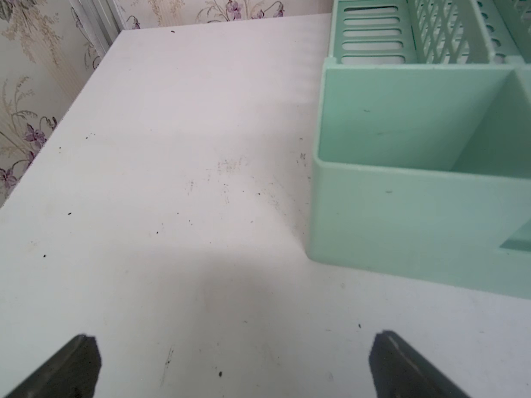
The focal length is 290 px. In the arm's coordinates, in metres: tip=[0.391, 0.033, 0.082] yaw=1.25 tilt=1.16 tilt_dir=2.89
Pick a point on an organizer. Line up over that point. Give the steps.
Organizer: pixel (475, 193)
Spot straight below the gripper: (260, 379)
Gap right in the image ≈ 0.091 m
Gap up in the image ≈ 0.044 m
Image right, in the arm's axes = (cos(yaw), sin(yaw)) = (cos(1.25), sin(1.25)) = (0.315, 0.949)
Image up, in the arm's axes = (-sin(yaw), cos(yaw)) = (-0.949, 0.315)
Move = gap right * image right + gap up * image up = 0.091 * (0.315, 0.949) + 0.044 * (-0.949, 0.315) = (-0.013, 0.100) m
New position = tip + move = (0.391, 0.033) + (-0.013, 0.100) = (0.378, 0.133) m
Length of the move = sqrt((-0.013)^2 + 0.100^2) = 0.101 m
Lined up already (within 0.02 m)? 0.101 >= 0.02, so no
